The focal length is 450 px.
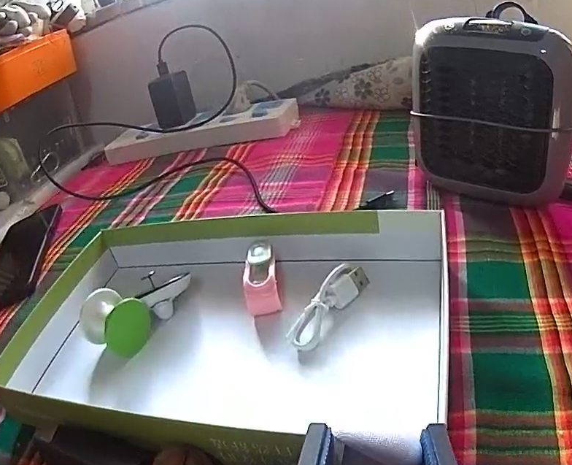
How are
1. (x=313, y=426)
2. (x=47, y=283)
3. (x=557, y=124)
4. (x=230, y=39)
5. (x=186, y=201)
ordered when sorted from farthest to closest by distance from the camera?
(x=230, y=39) > (x=186, y=201) > (x=47, y=283) > (x=557, y=124) > (x=313, y=426)

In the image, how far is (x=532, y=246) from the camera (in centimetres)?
25.7

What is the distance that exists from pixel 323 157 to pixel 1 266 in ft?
1.117

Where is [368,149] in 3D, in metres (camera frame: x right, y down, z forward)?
(0.078, -0.083, 0.433)

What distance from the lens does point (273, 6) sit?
0.558 metres

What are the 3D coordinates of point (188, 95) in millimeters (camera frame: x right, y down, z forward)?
(-131, -183, 566)

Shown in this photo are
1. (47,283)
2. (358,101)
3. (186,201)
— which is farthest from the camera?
(358,101)

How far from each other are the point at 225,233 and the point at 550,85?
8.91 inches

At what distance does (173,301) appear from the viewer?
27.2cm

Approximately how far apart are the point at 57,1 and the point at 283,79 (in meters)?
0.381

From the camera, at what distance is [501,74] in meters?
0.256

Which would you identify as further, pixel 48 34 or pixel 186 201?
pixel 48 34

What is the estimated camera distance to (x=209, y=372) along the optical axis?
0.222 m

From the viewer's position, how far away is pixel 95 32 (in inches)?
25.01

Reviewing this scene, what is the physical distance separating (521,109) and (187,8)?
50.7 cm

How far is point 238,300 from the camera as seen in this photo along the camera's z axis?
0.875 ft

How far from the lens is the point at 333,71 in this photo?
22.85 inches

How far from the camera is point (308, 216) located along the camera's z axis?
266mm

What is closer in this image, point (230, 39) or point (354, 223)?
point (354, 223)

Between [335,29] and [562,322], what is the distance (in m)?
0.481

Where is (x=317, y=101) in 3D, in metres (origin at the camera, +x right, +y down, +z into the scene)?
(0.036, -0.172, 0.574)

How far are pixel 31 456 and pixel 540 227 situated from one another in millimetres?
351

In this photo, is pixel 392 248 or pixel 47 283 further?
pixel 47 283
